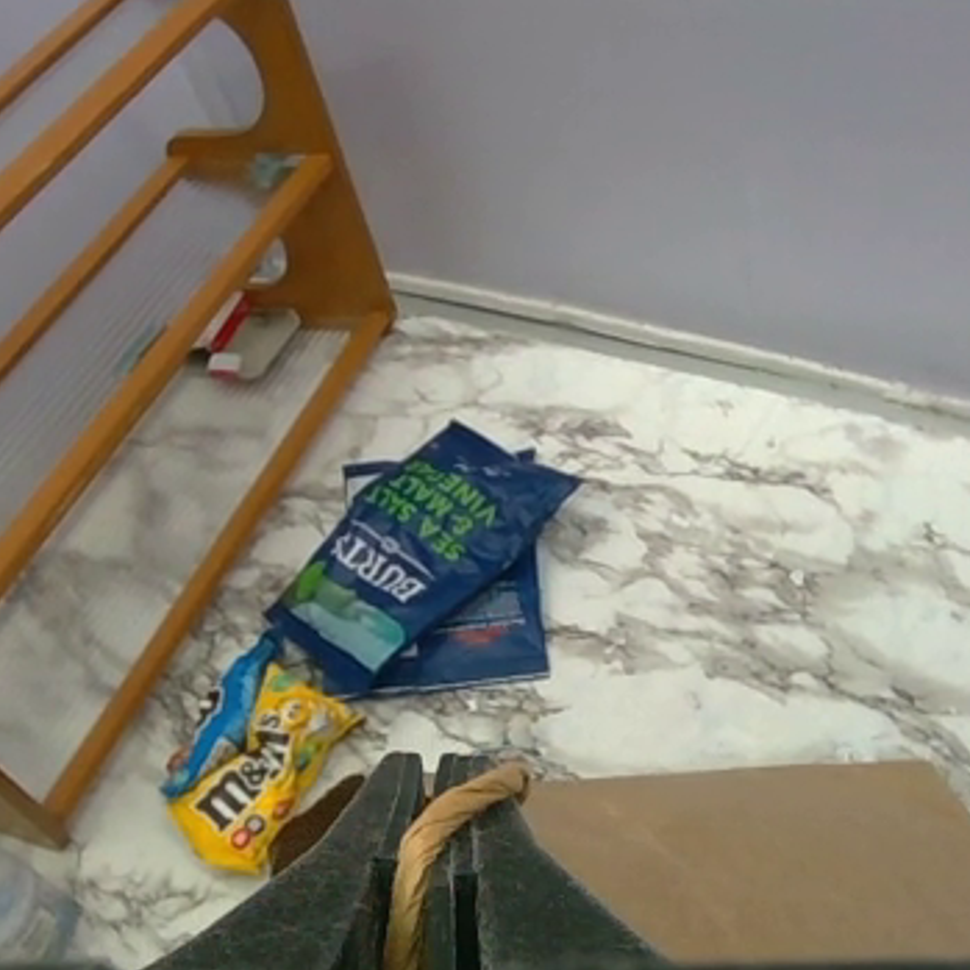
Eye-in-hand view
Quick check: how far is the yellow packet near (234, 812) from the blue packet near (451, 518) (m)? 0.22 metres
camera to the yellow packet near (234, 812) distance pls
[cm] 60 centimetres
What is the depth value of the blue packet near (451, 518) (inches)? 27 inches
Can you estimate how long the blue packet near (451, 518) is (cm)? 18 centimetres
